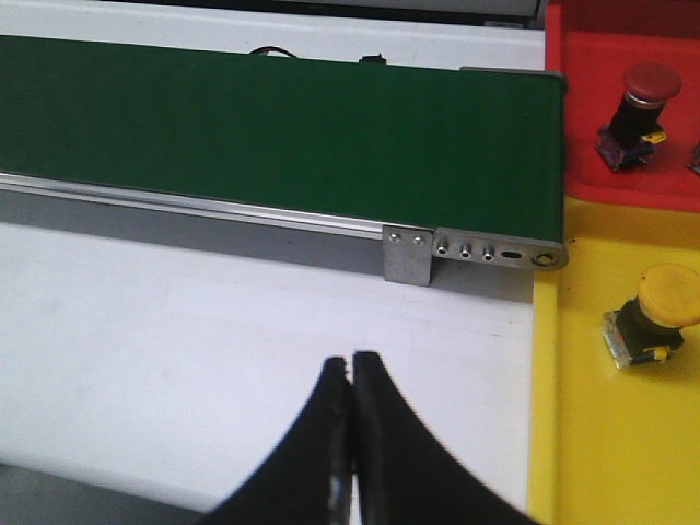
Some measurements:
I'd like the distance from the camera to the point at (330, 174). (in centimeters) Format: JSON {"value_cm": 36.8}
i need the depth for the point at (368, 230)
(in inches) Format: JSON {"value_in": 13.8}
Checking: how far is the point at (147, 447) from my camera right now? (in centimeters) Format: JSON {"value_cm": 34.6}
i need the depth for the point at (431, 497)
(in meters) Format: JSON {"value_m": 0.065}
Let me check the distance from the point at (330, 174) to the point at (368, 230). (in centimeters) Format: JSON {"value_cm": 4.9}
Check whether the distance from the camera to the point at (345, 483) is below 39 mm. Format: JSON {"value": false}
